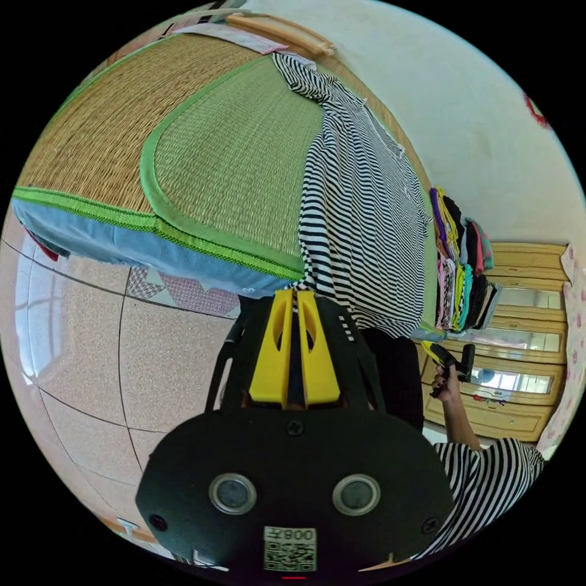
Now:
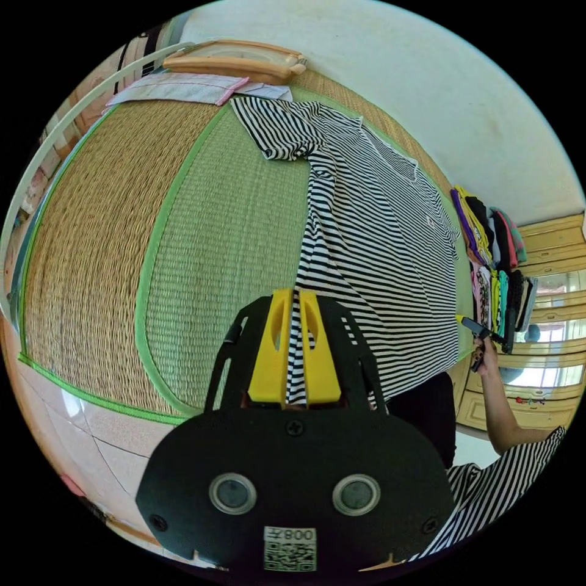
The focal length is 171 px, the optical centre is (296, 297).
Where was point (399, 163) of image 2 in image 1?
[389, 142]
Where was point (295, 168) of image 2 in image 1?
[310, 105]
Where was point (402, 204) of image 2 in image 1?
[385, 167]
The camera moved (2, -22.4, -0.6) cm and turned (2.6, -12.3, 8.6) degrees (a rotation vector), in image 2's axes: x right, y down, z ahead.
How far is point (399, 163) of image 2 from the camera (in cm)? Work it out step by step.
Same point in image 1: (389, 142)
Lens distortion: too large to triangulate
Depth by eye ≈ 45.9 cm
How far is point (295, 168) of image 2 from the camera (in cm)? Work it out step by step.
Same point in image 1: (310, 105)
Lens distortion: too large to triangulate
Depth by eye ≈ 28.3 cm
